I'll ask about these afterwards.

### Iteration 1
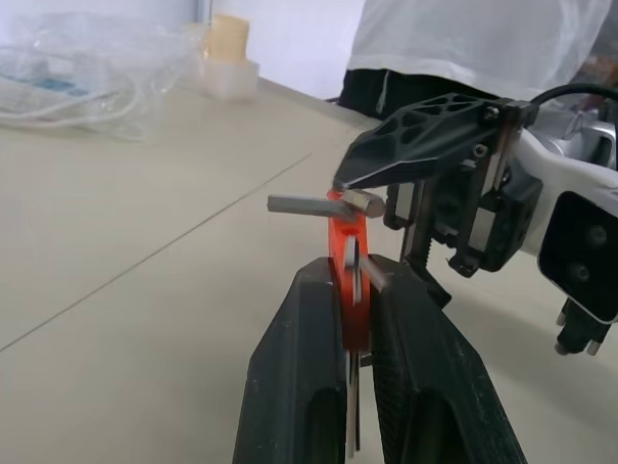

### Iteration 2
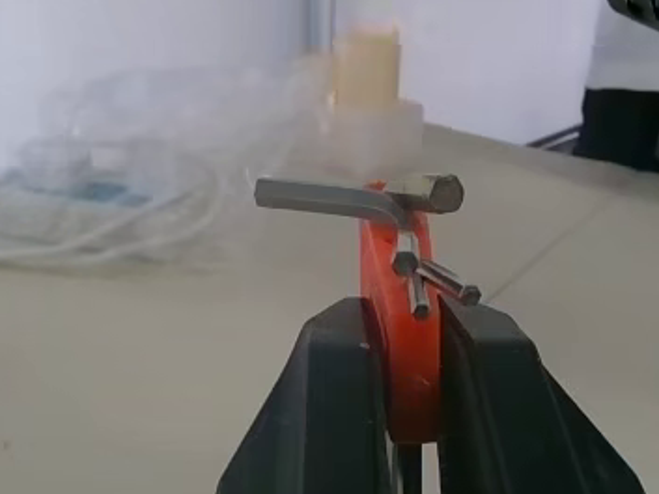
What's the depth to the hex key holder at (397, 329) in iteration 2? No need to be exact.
8 cm
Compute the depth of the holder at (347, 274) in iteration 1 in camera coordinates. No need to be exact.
8 cm
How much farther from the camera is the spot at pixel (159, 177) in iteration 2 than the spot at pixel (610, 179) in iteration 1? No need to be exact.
40 cm
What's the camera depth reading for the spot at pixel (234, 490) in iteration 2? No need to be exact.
7 cm
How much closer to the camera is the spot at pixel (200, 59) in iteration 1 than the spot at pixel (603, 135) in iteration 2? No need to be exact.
13 cm
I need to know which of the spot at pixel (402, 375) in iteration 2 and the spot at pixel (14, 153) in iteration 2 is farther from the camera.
the spot at pixel (14, 153) in iteration 2
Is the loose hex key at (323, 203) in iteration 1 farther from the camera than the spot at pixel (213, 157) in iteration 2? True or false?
false
